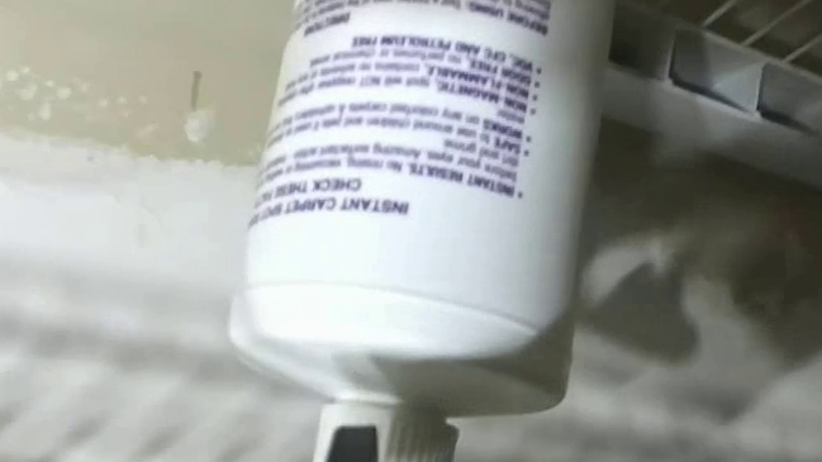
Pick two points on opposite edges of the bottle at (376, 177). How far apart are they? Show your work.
Real size ≈ 7.2 cm
Opposite edges: (260, 162), (582, 205)
Apparent size = √((582 - 260)² + (205 - 162)²) = 325 px
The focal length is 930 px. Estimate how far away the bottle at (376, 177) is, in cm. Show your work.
Distance from the camera = focal length · real size / apparent size = 930 · 7.2 / 325 = 20.6 cm
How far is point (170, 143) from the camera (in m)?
0.44
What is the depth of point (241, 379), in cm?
43.5
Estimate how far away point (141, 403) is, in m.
0.42
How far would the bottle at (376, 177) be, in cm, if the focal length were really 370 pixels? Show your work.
Distance from the camera = focal length · real size / apparent size = 370 · 7.2 / 325 = 8.2 cm
